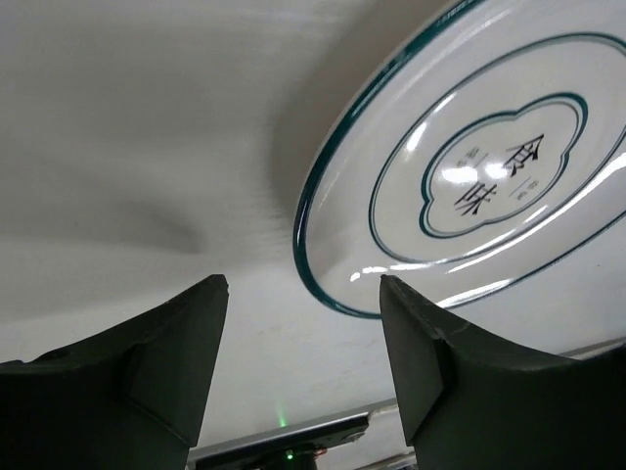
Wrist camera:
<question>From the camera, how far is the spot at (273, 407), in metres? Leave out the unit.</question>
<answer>0.330</answer>
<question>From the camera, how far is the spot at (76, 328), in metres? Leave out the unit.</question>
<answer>0.167</answer>
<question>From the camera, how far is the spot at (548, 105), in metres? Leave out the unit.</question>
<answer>0.137</answer>
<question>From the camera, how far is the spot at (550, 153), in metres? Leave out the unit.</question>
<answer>0.159</answer>
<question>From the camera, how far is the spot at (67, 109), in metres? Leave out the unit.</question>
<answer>0.096</answer>
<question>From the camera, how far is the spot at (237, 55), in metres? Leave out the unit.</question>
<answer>0.097</answer>
